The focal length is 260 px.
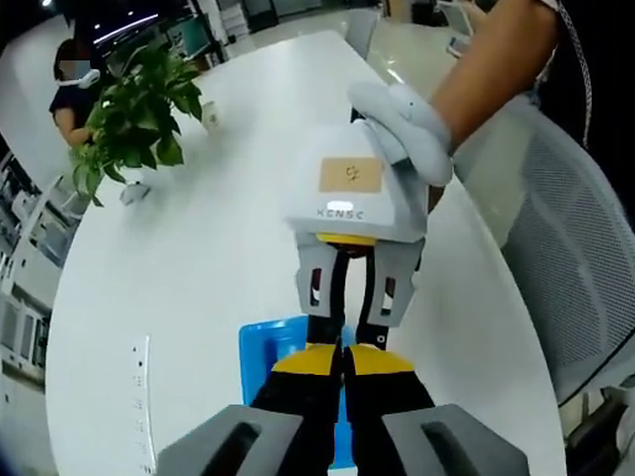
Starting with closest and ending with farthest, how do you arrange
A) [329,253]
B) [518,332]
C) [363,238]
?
[363,238] < [329,253] < [518,332]

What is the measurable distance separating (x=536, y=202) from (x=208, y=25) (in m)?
1.891

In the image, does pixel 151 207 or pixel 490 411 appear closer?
pixel 490 411

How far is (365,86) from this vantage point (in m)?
0.102

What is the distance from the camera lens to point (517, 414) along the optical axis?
0.582 feet

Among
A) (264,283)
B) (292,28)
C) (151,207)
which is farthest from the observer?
(292,28)

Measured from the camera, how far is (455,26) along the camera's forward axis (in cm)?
129.3

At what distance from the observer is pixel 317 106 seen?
2.013 feet

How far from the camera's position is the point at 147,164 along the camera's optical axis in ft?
1.473

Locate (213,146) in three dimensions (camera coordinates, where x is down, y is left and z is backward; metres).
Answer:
(-0.244, 0.285, -0.635)

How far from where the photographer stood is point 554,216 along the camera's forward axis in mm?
245

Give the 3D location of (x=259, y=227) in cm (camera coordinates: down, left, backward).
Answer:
(-1.7, 9.7, -42.6)

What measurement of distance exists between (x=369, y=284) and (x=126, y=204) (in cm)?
76.5

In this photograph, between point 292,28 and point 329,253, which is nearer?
point 329,253

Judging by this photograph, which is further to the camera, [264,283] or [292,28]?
[292,28]

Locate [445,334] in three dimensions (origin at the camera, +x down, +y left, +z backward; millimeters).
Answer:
(115, -147, -263)

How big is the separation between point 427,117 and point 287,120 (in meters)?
0.585

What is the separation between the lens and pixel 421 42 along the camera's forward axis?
274.4 centimetres

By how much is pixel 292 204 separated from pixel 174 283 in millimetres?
398

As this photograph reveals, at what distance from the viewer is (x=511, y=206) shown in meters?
0.341

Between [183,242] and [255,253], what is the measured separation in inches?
6.95

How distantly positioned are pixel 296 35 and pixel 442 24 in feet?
8.803

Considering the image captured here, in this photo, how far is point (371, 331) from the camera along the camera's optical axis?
167mm
